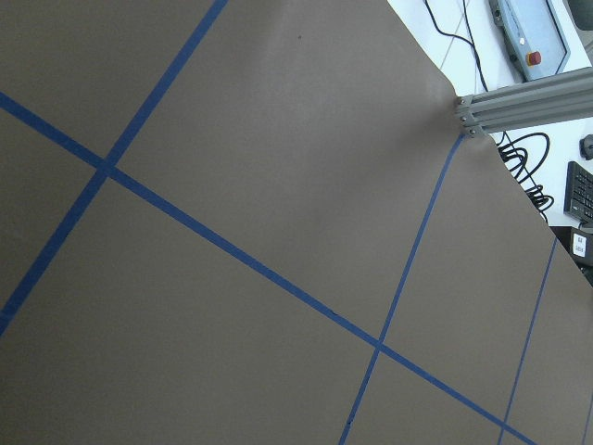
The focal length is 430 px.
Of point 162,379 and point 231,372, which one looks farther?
point 231,372

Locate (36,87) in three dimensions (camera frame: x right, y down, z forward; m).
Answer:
(-0.203, -0.107, 0.334)

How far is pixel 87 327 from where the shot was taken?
35.9 centimetres

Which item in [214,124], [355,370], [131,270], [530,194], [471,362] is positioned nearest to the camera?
[131,270]

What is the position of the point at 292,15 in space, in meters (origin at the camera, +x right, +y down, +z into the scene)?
(-0.005, -0.234, 0.481)

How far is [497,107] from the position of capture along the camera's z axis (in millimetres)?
621

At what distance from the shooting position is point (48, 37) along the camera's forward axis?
339 millimetres

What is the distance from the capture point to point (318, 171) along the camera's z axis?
1.664ft

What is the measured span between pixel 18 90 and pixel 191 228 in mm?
176

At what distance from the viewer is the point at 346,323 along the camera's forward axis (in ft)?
1.761

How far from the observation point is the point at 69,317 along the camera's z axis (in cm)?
35.0

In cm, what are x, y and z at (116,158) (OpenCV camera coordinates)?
(-15.5, -5.7, 37.1)

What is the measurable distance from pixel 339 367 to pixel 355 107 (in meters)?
0.326

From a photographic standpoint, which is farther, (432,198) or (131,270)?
(432,198)

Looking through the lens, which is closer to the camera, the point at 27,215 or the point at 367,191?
the point at 27,215

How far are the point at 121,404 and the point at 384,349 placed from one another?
0.341m

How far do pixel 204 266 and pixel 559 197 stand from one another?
3.525ft

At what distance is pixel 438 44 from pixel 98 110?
68.4 centimetres

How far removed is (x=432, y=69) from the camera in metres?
0.635

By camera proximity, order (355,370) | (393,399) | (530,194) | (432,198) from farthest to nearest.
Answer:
(530,194) → (432,198) → (393,399) → (355,370)

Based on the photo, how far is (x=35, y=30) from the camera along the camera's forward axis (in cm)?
33.3

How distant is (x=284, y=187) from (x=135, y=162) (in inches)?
6.41

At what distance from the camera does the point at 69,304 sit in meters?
0.351
